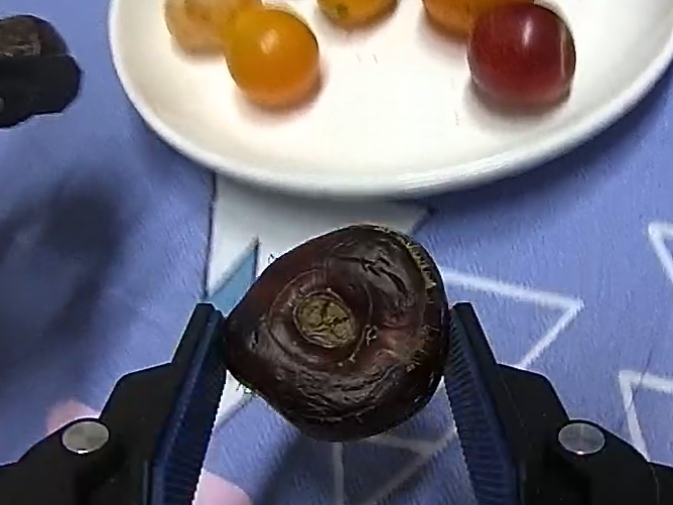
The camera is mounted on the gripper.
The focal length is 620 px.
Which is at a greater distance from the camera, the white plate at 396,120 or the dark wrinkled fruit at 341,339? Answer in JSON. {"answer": "white plate"}
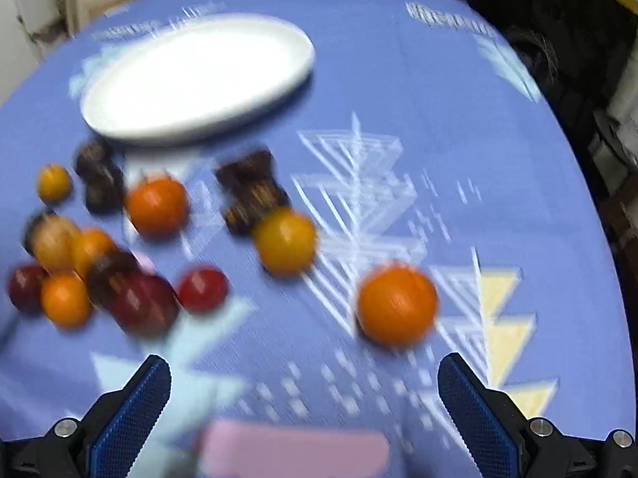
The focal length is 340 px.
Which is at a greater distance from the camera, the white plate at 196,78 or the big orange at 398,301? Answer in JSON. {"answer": "white plate"}
